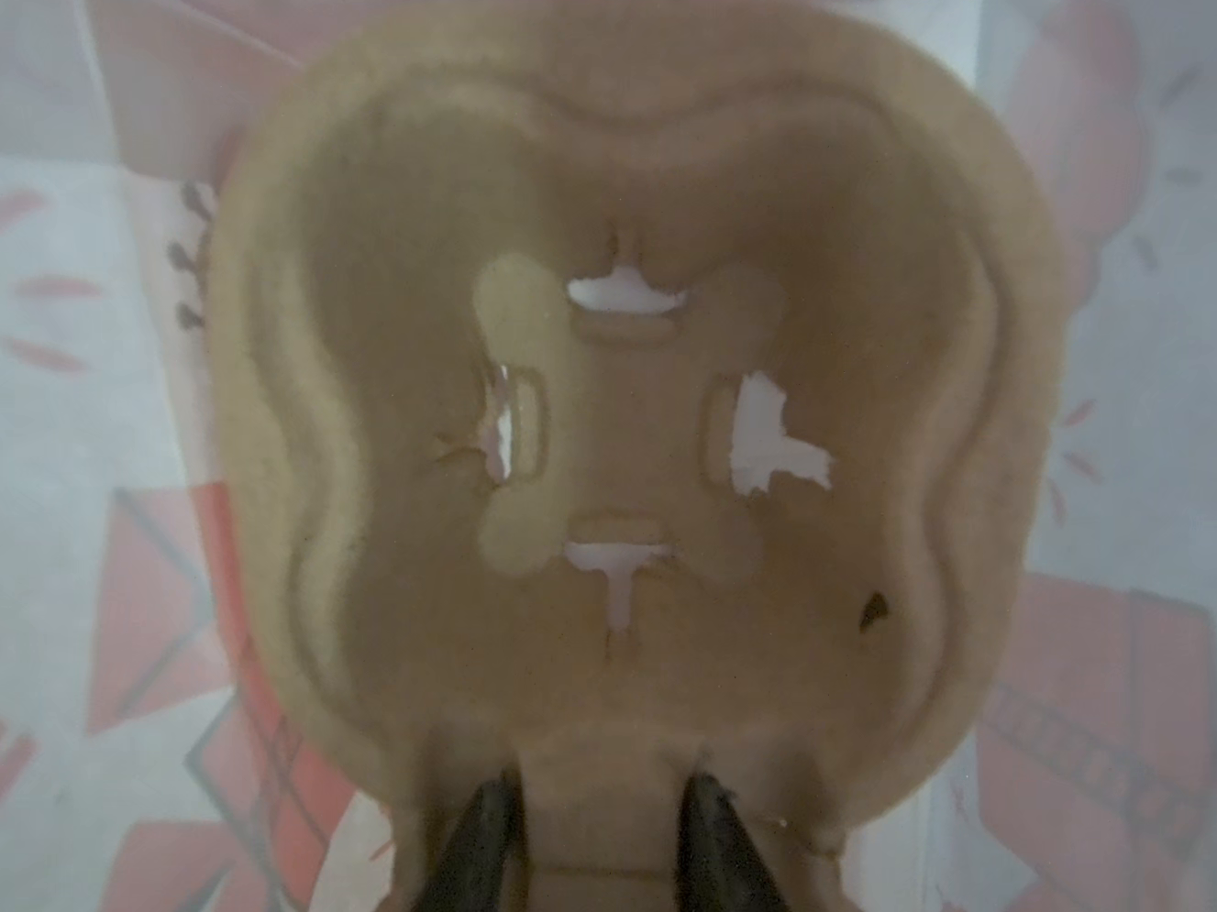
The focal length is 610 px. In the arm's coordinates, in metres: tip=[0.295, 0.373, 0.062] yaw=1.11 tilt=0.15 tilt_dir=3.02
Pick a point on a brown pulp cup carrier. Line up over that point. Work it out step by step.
Brown pulp cup carrier: pixel (407, 215)
Where the gripper would land: (581, 818)
Gap right in the image ≈ -0.026 m
Gap up in the image ≈ 0.082 m
Image right, in the arm's axes = (cos(yaw), sin(yaw)) = (cos(1.11), sin(1.11)) = (0.445, 0.896)
Image up, in the arm's axes = (-sin(yaw), cos(yaw)) = (-0.896, 0.445)
Move = gap right × image right + gap up × image up = -0.026 × (0.445, 0.896) + 0.082 × (-0.896, 0.445) = (-0.085, 0.013) m
Target = tip + move = (0.295, 0.373) + (-0.085, 0.013) = (0.210, 0.386) m
Distance to move = √((-0.085)² + 0.013²) = 0.086 m
Lined up to begin with (within 0.02 m)? 0.086 ≥ 0.02, so no
